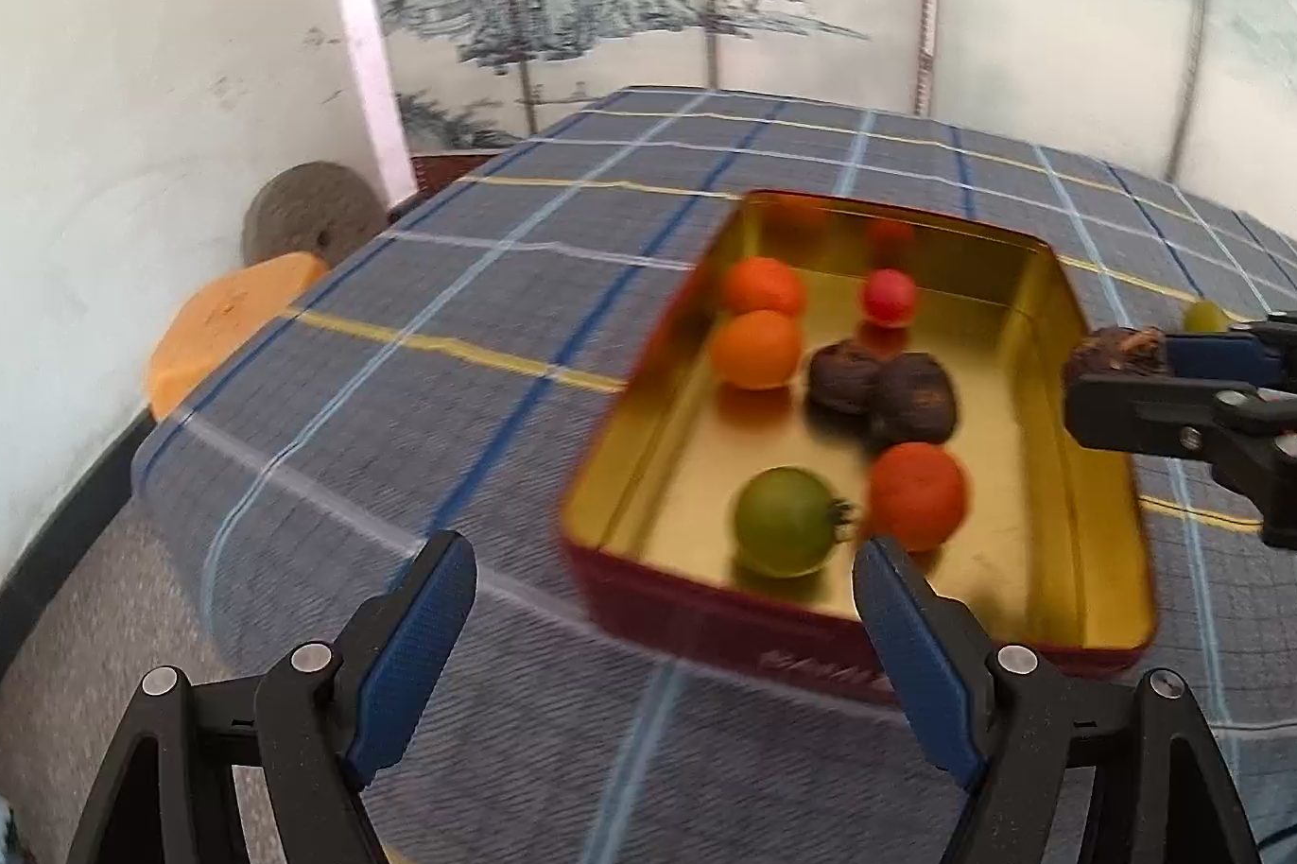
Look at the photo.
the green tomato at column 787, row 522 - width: 3.4 centimetres
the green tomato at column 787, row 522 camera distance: 16.8 centimetres
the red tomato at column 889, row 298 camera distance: 26.8 centimetres
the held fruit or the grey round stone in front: The held fruit
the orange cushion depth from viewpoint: 65.3 centimetres
